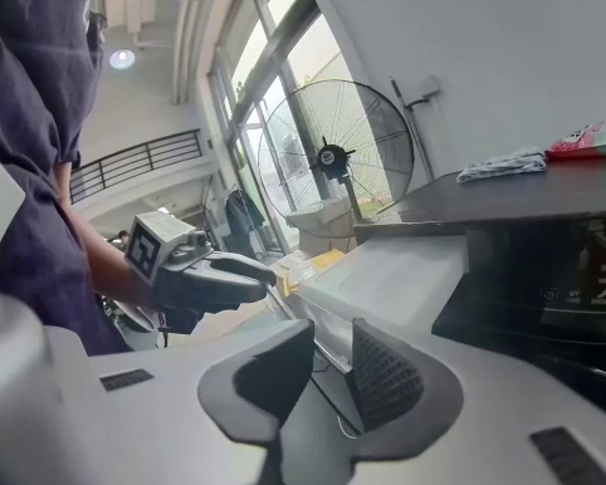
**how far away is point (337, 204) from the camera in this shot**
1.448 m

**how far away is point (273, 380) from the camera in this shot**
0.076 m

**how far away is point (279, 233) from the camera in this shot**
3.637 m

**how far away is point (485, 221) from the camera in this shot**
0.137 m

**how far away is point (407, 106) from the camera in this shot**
0.665 m

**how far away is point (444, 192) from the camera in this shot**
0.308 m

